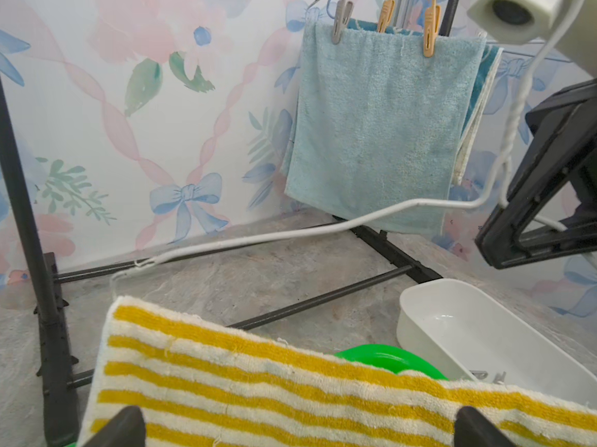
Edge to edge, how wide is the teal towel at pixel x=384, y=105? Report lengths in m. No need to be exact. 0.29 meters.
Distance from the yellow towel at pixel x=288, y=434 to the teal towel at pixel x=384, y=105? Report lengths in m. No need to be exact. 0.49 meters.
